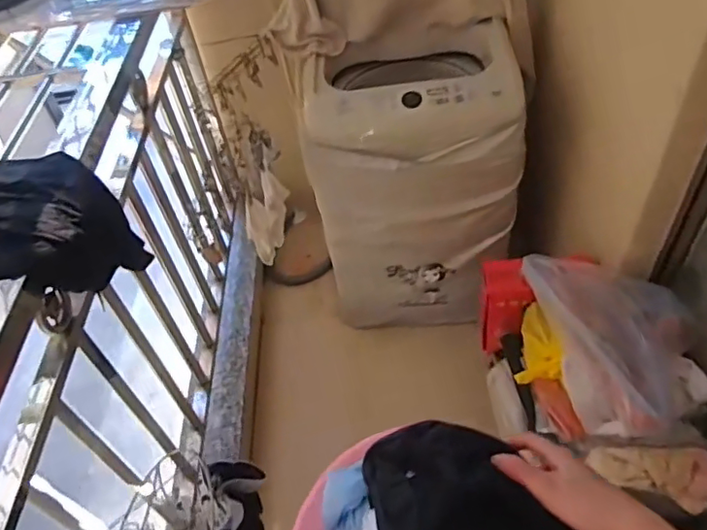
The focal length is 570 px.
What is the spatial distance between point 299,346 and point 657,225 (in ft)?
3.74

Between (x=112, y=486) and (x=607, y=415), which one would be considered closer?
(x=112, y=486)

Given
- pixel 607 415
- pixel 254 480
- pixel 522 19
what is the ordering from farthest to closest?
pixel 522 19, pixel 607 415, pixel 254 480

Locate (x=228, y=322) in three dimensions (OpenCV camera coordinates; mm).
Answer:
(-391, 180, 1756)

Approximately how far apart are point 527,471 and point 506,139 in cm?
100.0

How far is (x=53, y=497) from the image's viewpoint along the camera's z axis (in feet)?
2.72

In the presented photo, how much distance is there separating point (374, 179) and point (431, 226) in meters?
0.22

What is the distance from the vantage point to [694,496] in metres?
1.06

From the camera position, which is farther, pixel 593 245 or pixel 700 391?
pixel 593 245

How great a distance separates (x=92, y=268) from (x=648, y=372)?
3.304 feet

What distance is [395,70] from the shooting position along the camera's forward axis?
164.0 cm

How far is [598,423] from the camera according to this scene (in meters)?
1.12

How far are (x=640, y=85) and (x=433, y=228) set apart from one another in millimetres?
613

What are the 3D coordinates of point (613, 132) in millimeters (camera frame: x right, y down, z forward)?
(583, -298, 1307)

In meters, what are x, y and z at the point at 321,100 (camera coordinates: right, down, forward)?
(-0.077, -0.397, 1.367)

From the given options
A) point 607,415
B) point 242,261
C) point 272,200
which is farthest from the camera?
point 242,261

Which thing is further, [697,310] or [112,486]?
[697,310]

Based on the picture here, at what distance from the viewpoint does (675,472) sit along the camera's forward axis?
3.537 feet

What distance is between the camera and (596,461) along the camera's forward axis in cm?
111.1

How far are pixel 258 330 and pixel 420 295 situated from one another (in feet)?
1.95

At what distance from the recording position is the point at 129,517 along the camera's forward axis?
3.257 ft

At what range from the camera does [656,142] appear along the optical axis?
3.800 ft

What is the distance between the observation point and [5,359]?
731 millimetres
